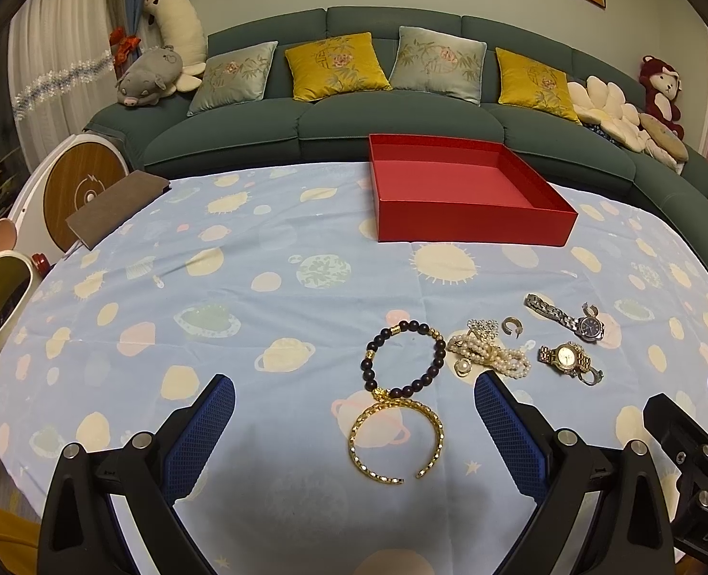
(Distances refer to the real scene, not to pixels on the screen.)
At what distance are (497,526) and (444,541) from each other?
3.4 centimetres

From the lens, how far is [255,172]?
1.528 ft

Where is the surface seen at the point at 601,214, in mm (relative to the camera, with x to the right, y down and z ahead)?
(423, -128, 366)

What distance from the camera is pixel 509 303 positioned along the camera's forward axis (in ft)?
0.789

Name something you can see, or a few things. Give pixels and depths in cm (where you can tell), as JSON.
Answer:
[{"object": "pearl strand", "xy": [491, 356]}, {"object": "green sofa", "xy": [355, 126], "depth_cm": 86.1}, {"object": "round white appliance", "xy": [77, 188]}, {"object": "empty red box", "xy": [465, 198]}, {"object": "gold bangle", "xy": [396, 439]}, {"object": "silver watch", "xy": [560, 317], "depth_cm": 22.4}]

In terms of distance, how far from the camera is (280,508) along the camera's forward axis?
0.134 m

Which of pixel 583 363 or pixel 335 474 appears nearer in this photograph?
pixel 335 474

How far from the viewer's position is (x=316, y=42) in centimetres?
104.1

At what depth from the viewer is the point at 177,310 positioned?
0.247m

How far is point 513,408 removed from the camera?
8.0 centimetres

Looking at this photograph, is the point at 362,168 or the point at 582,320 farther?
the point at 362,168

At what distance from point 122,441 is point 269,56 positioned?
61.28 inches

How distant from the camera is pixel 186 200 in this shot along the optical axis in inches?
16.46

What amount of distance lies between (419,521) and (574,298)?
251mm

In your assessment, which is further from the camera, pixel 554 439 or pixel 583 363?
pixel 583 363

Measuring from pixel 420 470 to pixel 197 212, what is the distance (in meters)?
0.417

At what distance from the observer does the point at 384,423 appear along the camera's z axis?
174mm

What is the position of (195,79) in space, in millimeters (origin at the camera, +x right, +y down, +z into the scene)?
(-821, -1086, 1088)
